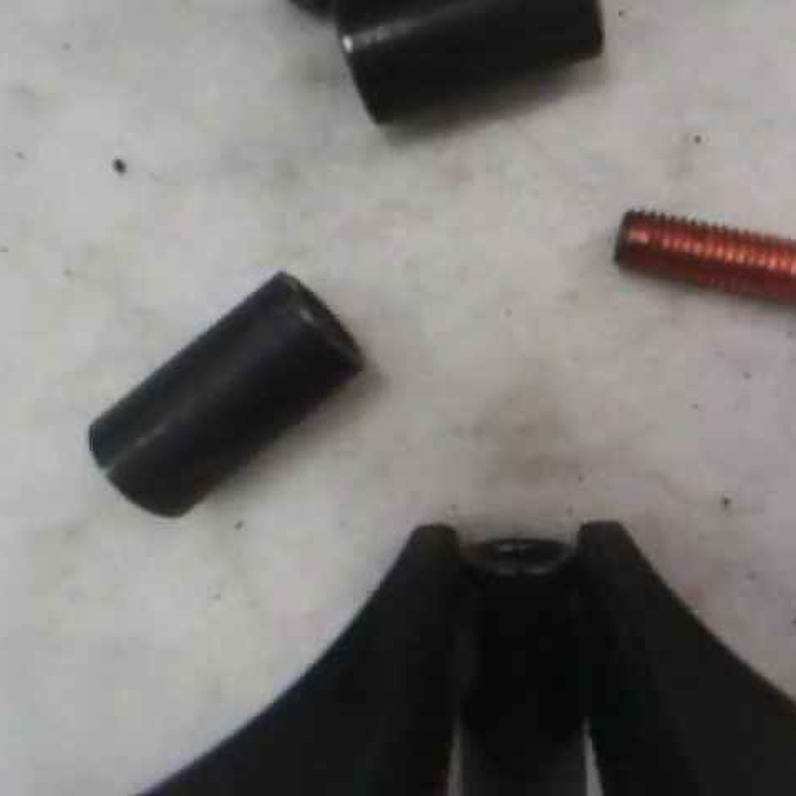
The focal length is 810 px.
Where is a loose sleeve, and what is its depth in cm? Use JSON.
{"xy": [224, 397], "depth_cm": 9.8}
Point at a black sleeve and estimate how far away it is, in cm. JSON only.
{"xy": [516, 637], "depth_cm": 10.3}
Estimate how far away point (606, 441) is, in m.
0.11
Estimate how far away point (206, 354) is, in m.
0.10
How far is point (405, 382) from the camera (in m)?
0.11
